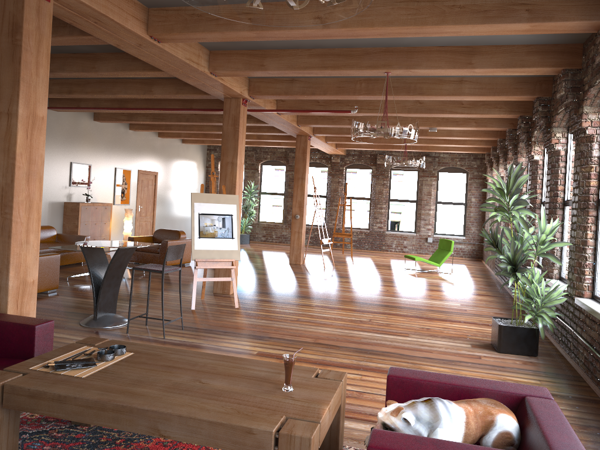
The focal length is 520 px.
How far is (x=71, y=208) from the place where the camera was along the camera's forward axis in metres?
11.3

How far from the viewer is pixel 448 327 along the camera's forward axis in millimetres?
6754

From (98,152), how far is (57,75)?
5205mm

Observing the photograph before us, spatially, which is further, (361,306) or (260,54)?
(361,306)

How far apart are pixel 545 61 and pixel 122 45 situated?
457 centimetres

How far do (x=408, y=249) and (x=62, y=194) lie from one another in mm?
10184

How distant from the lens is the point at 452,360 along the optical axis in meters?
5.30

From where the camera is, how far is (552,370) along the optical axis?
5.13 metres

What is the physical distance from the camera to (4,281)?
152 inches

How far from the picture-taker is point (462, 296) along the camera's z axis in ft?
30.3

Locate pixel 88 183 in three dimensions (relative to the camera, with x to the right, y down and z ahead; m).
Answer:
(-4.92, -0.42, 12.09)

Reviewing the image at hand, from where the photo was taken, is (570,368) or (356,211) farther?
(356,211)

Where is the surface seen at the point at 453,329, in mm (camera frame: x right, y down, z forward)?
(1969, 1645, 6672)

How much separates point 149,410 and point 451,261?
45.7ft

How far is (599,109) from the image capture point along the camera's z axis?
5401mm

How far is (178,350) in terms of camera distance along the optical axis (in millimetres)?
3291

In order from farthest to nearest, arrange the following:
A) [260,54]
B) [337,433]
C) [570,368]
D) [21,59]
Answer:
[260,54]
[570,368]
[21,59]
[337,433]

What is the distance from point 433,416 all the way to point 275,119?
8.24 meters

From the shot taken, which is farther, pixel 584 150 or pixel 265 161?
pixel 265 161

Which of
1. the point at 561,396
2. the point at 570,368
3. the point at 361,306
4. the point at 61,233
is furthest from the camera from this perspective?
the point at 61,233

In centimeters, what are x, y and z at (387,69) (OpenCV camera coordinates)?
(103, -154, 608)

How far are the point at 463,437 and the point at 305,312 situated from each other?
189 inches

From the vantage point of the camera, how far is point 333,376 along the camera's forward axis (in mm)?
2959
